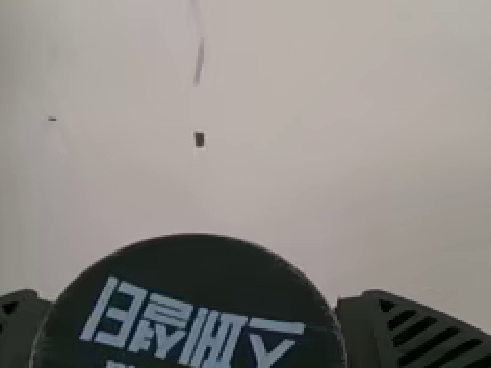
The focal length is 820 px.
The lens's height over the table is 28 centimeters.
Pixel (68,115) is 0 centimeters above the table.
